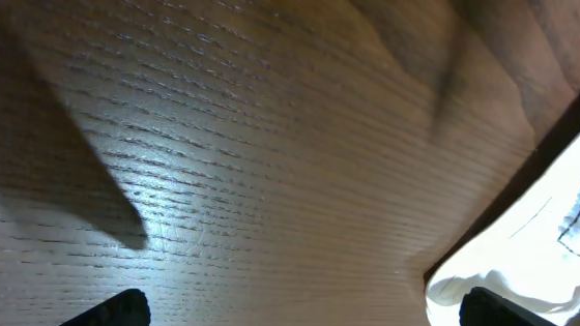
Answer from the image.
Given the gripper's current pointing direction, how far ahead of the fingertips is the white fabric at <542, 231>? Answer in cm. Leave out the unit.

7.3

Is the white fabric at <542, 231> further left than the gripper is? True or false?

False

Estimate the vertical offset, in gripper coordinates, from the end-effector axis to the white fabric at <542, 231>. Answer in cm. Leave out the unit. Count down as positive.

2.4

